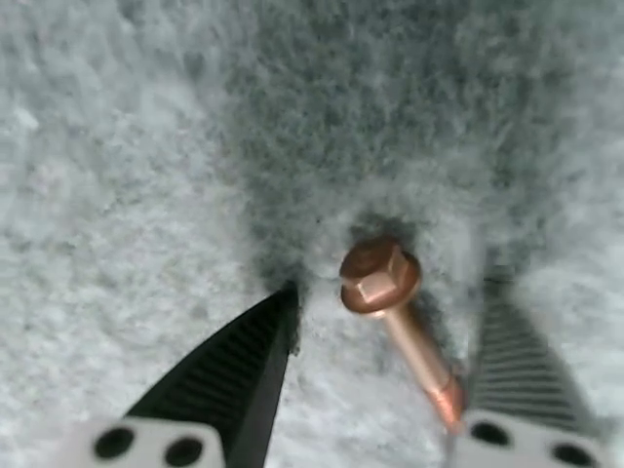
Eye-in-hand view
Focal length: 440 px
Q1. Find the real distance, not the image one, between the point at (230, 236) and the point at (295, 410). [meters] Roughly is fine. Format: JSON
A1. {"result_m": 0.06}

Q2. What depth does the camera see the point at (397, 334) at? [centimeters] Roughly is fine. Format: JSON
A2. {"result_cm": 12}

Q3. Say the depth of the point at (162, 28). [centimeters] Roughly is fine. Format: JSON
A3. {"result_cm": 9}

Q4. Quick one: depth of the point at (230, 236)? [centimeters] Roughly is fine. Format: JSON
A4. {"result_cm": 11}

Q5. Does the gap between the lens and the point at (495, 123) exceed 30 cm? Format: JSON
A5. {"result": false}

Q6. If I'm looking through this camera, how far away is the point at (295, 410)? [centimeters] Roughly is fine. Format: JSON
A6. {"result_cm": 14}

